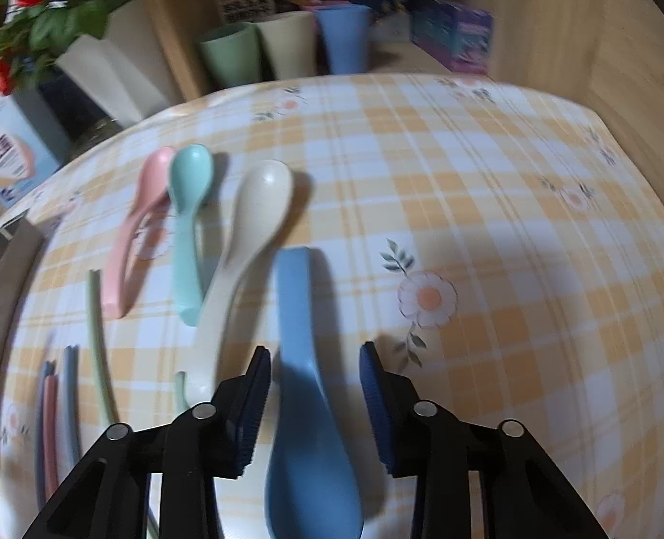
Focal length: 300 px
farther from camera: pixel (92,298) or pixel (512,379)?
Pixel (92,298)
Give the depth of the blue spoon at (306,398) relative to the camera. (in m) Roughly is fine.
0.10 m
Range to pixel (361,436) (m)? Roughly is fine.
0.11 m
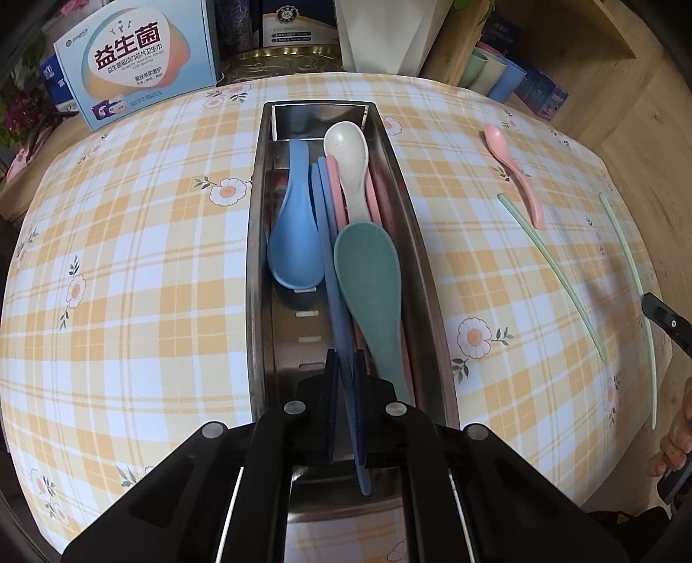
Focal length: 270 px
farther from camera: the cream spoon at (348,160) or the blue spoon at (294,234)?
The cream spoon
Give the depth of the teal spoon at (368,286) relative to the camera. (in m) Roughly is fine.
0.15 m
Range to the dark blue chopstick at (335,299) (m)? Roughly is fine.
0.15 m
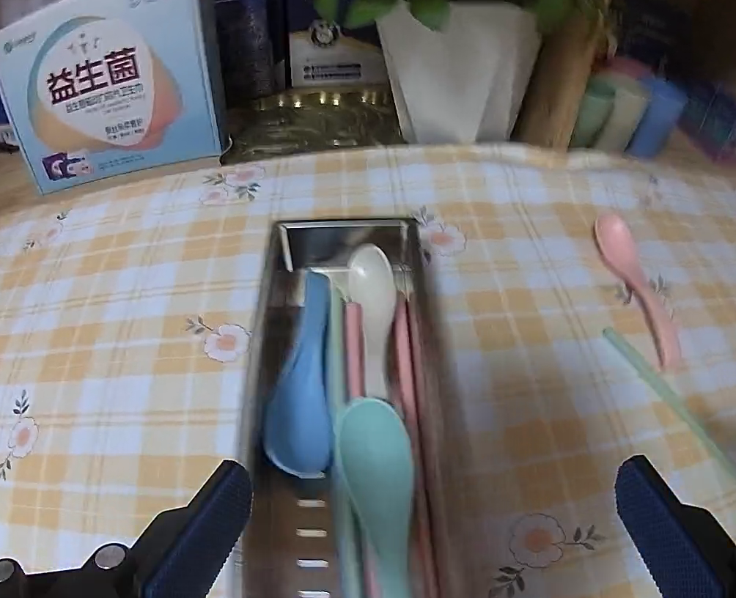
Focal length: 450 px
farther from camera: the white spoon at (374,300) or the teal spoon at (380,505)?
The white spoon
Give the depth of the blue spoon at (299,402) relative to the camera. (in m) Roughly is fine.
0.24 m
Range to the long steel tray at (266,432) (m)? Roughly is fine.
0.21 m
